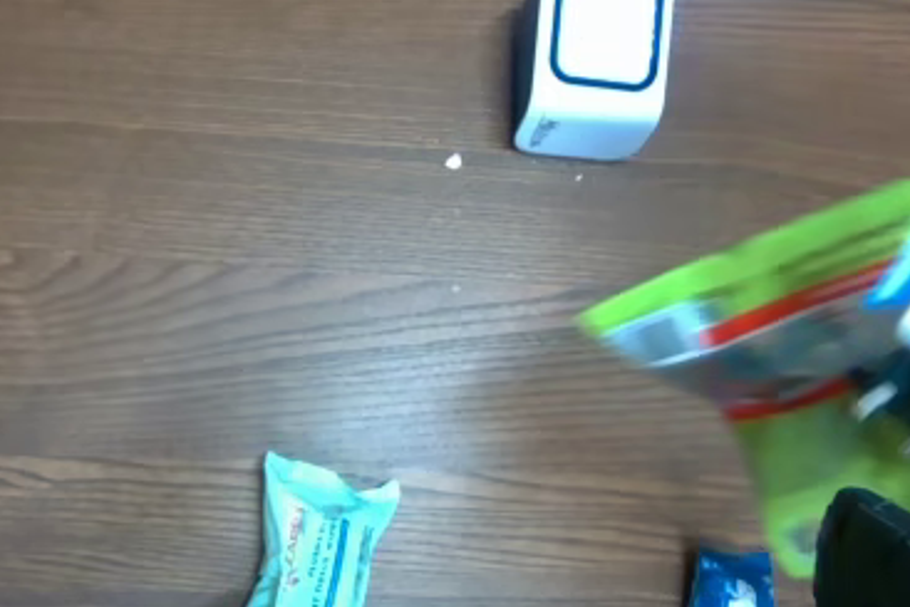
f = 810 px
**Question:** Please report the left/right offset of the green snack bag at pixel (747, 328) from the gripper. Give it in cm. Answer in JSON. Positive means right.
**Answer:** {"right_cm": 14.8}

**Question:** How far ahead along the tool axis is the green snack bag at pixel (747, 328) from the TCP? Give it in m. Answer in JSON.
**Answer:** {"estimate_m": 0.210}

